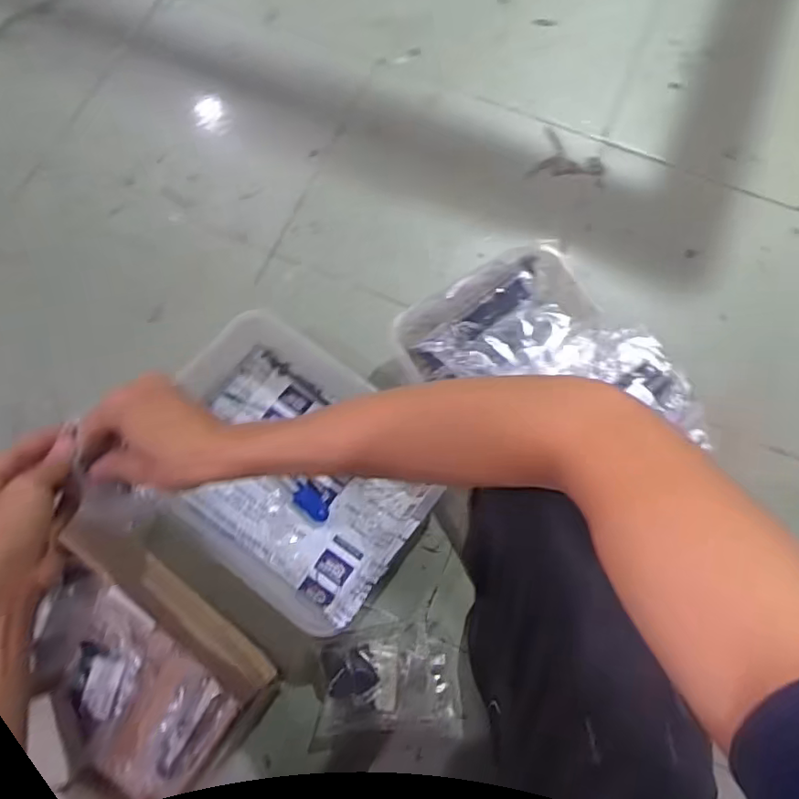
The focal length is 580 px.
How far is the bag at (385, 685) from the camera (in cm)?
65.4
